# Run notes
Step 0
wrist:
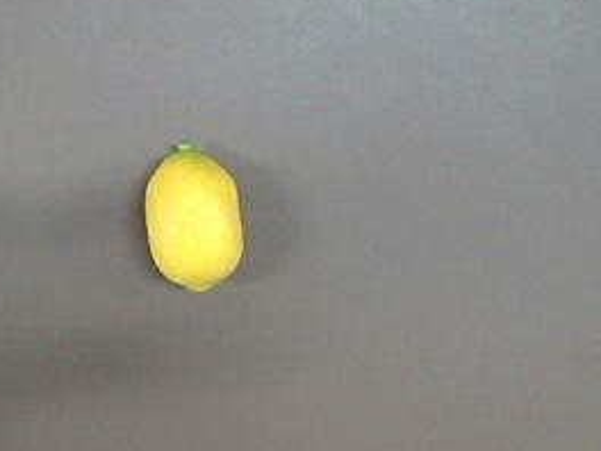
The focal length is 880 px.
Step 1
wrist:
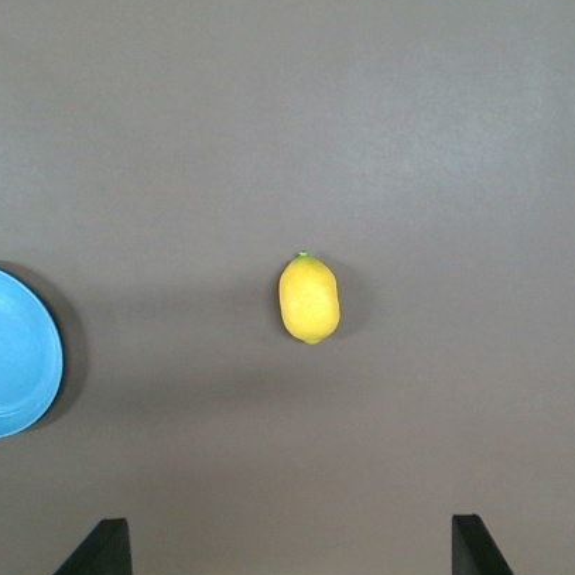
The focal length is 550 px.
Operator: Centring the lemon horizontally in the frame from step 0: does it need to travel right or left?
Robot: right
